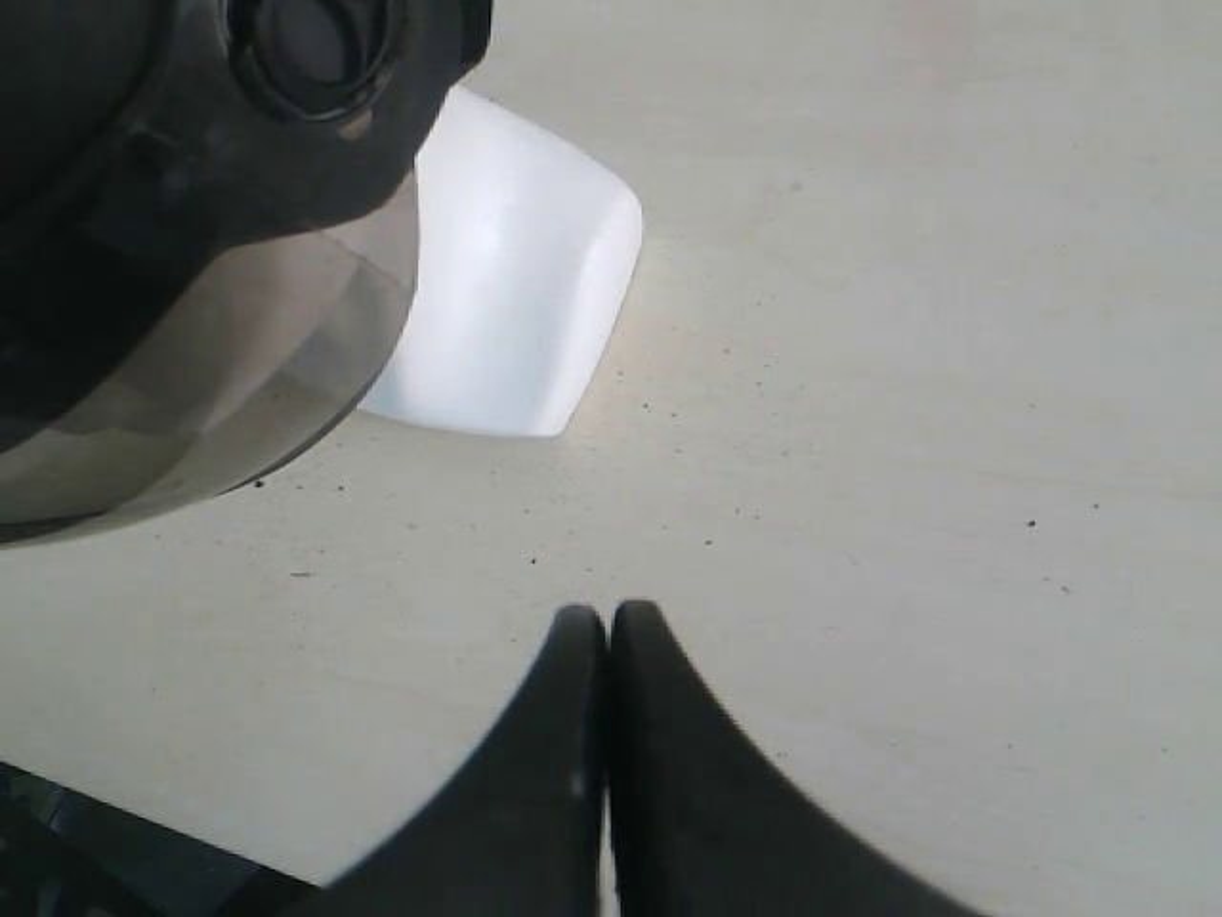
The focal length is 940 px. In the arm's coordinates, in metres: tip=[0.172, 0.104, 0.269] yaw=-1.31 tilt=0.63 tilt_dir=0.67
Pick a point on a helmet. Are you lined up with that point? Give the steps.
Helmet: pixel (113, 172)
Going straight down, the gripper lands at: (784, 641)
Gap right in the image ~ -0.071 m
Gap up in the image ~ 0.069 m
Image right, in the arm's axes = (cos(yaw), sin(yaw)) = (cos(-1.31), sin(-1.31)) = (0.258, -0.966)
Image up, in the arm's axes = (-sin(yaw), cos(yaw)) = (0.966, 0.258)
Move = gap right * image right + gap up * image up = -0.071 * (0.258, -0.966) + 0.069 * (0.966, 0.258) = (0.048, 0.086) m
Target = tip + move = (0.172, 0.104) + (0.048, 0.086) = (0.220, 0.190) m
Distance to move = sqrt(0.048**2 + 0.086**2) = 0.098 m
Lined up (within 0.02 m)? 0.098 >= 0.02, so no
